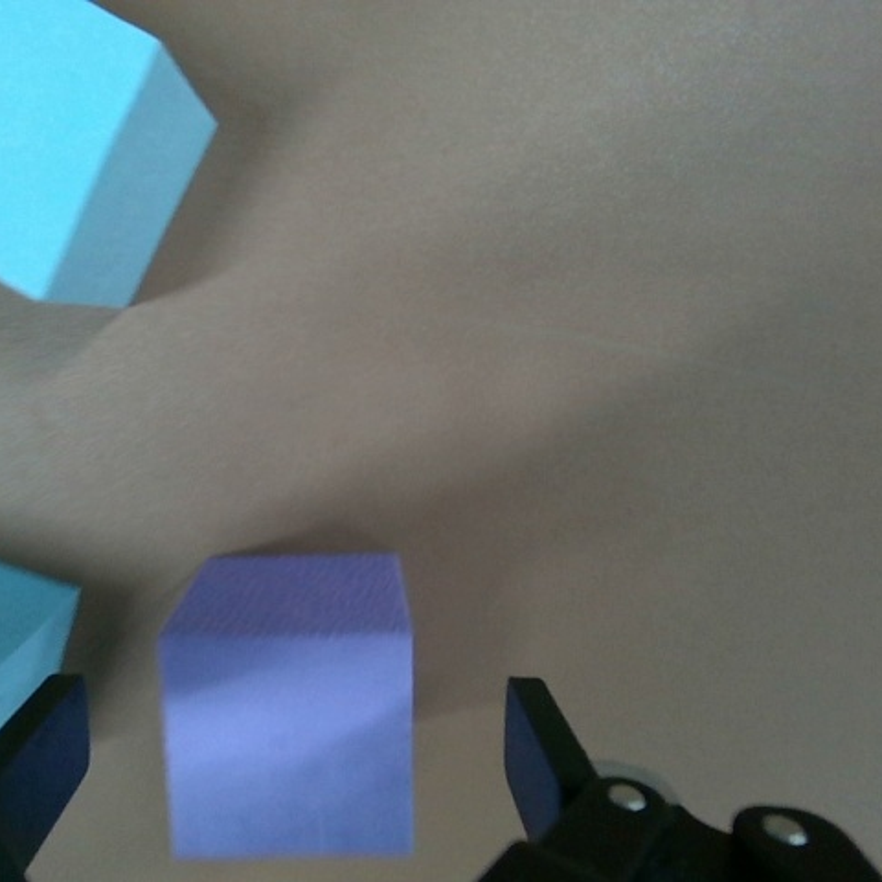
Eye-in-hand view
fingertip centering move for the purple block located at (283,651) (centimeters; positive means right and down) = [-0.3, -1.5]
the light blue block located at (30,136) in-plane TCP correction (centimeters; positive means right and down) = [-5.5, -12.9]
